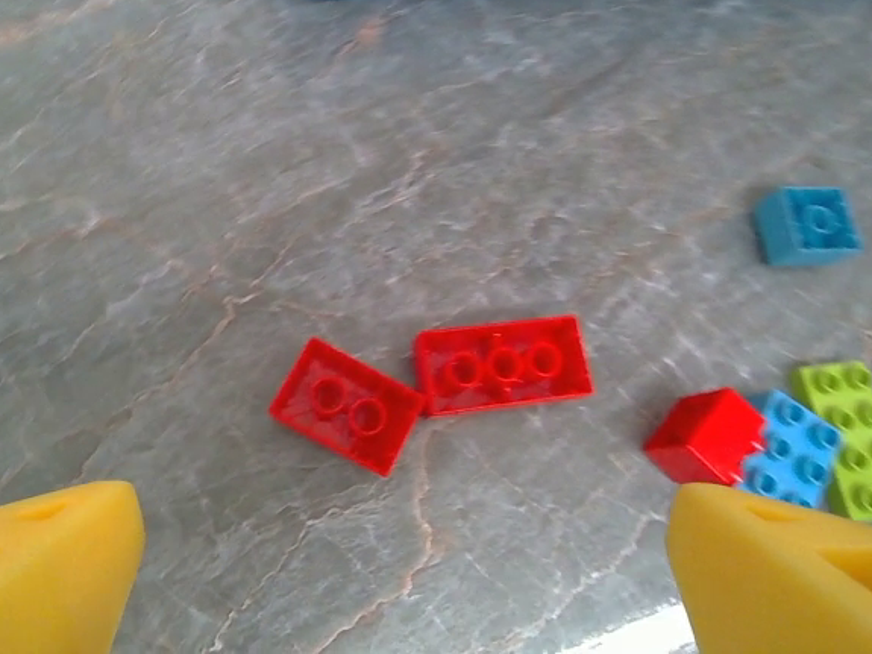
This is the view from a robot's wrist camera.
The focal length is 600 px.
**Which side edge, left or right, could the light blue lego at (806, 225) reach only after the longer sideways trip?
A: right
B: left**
B

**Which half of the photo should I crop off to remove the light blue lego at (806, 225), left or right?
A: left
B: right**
B

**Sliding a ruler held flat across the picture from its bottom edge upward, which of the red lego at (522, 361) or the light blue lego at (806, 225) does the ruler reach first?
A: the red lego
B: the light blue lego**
A

